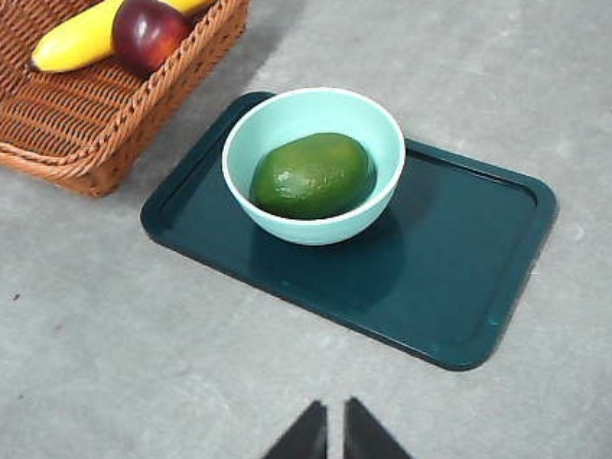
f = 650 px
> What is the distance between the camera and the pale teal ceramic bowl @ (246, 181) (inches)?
Looks like 17.1 in.
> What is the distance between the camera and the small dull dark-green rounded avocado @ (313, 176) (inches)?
Looks like 16.7 in.
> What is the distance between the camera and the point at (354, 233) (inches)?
Looks like 16.3 in.
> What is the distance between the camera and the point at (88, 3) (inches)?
Looks like 24.3 in.
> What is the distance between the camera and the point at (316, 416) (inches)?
Looks like 4.4 in.
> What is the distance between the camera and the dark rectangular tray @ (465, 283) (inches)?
Looks like 16.5 in.
